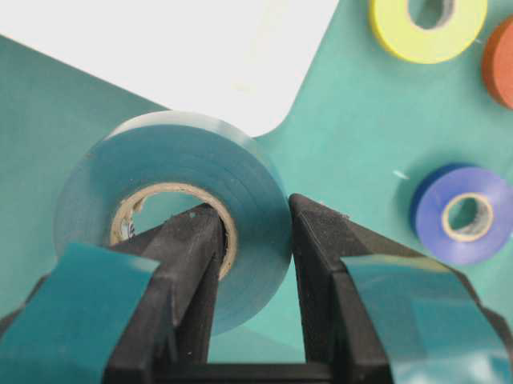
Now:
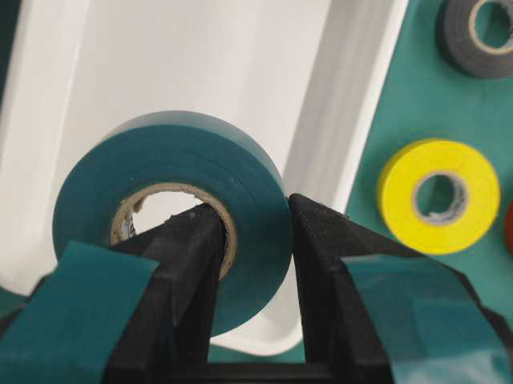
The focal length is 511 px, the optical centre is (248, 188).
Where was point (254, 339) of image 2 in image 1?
[231, 121]
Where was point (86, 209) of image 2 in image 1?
moved
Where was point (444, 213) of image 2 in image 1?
[431, 29]
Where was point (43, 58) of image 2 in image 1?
out of view
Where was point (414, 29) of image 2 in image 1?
out of view
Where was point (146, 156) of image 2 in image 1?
moved
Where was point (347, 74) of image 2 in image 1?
out of view
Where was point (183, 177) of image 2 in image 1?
moved
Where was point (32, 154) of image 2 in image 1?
out of view
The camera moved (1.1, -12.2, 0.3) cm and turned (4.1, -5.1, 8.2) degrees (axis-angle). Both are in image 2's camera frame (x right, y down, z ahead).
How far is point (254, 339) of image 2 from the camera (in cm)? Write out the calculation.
Same point in image 1: (231, 121)
Lens distortion: small
Without the rotation = (231, 121) rotated by (-4.1, 5.1, -8.2) degrees = (270, 158)
Disparity in y = 158 − 339 = -181 px
Pixels from centre = 158 − 188 = -30 px
Depth = (focal length × move down − pixels from centre × move ahead) / disparity = (511 × (-12.2) − (-30) × 0.3) / (-181) = (-6234.2 − (-9)) / (-181) = -6225.2 / (-181) = 34.4 cm
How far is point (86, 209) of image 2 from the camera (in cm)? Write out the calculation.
Same point in image 1: it moved, so can't triangulate
Estimated depth ≈ 14.9 cm
